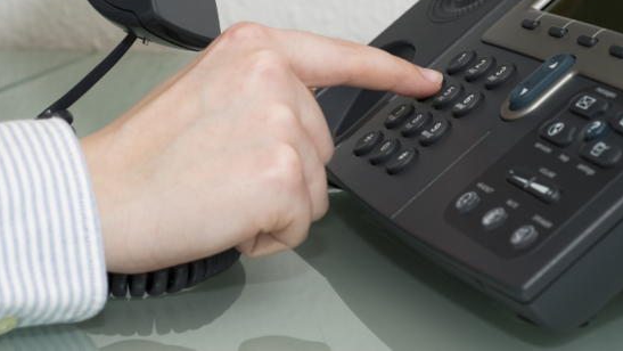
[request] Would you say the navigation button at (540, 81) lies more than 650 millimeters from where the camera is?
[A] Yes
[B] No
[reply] B
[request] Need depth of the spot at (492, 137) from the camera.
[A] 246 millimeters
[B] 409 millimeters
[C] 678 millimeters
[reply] B
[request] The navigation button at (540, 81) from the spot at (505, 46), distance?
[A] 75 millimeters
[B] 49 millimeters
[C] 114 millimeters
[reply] B
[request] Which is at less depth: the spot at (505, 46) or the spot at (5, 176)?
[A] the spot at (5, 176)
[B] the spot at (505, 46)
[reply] A
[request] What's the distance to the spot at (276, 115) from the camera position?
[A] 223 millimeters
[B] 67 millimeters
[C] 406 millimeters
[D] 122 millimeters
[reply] C
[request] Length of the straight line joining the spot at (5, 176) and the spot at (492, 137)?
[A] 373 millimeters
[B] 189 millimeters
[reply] B
